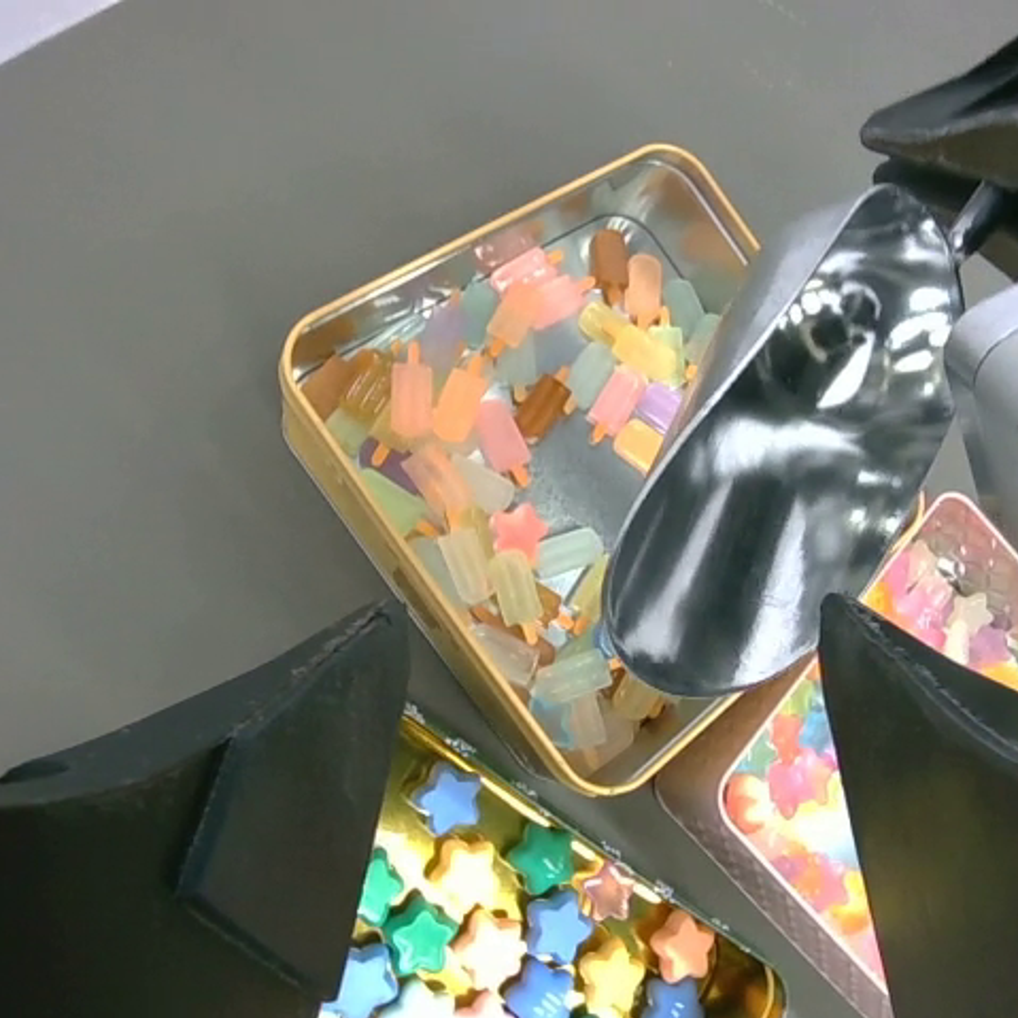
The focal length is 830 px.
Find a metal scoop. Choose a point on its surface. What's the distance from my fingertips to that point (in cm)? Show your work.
Where the fingertips would meet: at (611, 618), depth ≈ 14.9 cm
Metal scoop: at (772, 504), depth ≈ 18.2 cm
Ahead = object depth − fingertip depth = 18.2 − 14.9 = 3.3 cm
Right of the fingertips ≈ 3.5 cm
Down from the fingertips ≈ -2.1 cm
Straight-line distance = √(ahead² + right² + down²) = √(3.3² + 3.5² + (-2.1)²) = 5.2 cm
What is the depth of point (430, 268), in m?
0.295
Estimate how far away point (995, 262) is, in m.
0.200
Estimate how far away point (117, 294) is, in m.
0.290
